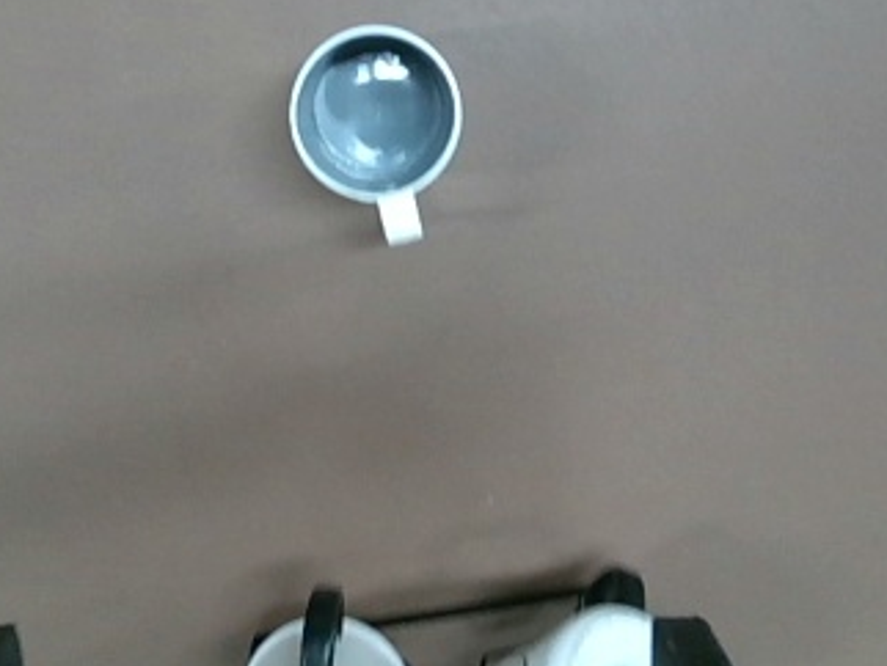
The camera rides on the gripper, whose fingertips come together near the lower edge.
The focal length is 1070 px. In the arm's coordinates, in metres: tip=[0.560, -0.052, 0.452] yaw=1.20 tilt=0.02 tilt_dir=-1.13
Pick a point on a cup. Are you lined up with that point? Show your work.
Cup: pixel (376, 94)
Spot straight below the gripper: (396, 249)
Error right in the image ≈ -0.009 m
Error up in the image ≈ 0.089 m
Image right, in the arm's axes = (cos(yaw), sin(yaw)) = (cos(1.20), sin(1.20)) = (0.362, 0.932)
Image up, in the arm's axes = (-sin(yaw), cos(yaw)) = (-0.932, 0.362)
Move = error right · image right + error up · image up = -0.009 · (0.362, 0.932) + 0.089 · (-0.932, 0.362) = (-0.086, 0.024) m
New position = tip + move = (0.560, -0.052) + (-0.086, 0.024) = (0.474, -0.028) m
Distance to move = √((-0.086)² + 0.024²) = 0.089 m
Lined up (within 0.02 m)? 0.089 ≥ 0.02, so no
